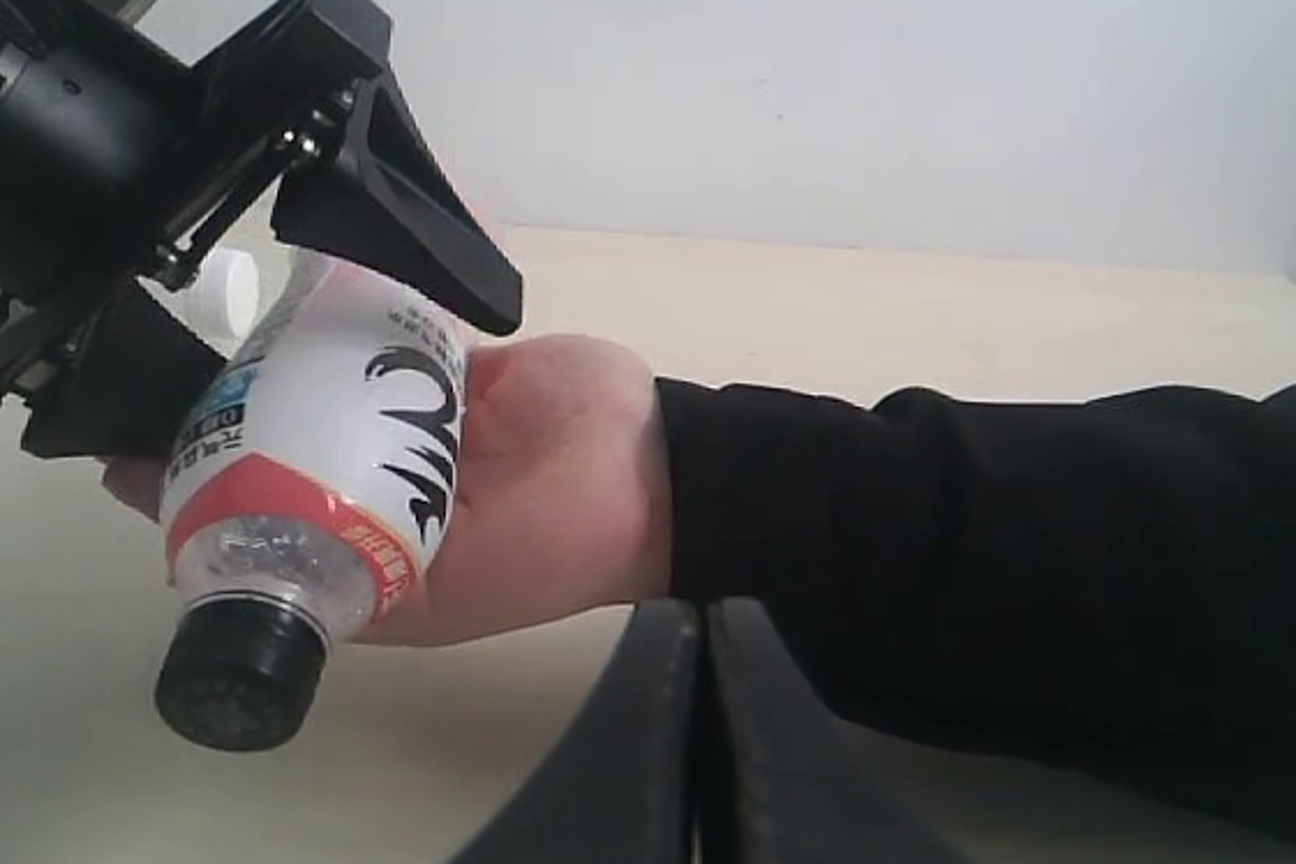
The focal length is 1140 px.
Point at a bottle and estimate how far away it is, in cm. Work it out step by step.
Pixel: (310, 481)
Edges: (178, 435), (413, 587)
Size in the image = √((413 − 178)² + (587 − 435)²) = 280 px
Real size ≈ 6.1 cm
Distance from the camera = focal length × real size ÷ size in the image = 1140 × 6.1 ÷ 280 = 24.8 cm
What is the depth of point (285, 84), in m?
0.232
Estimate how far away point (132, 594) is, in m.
0.394
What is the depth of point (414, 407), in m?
0.254
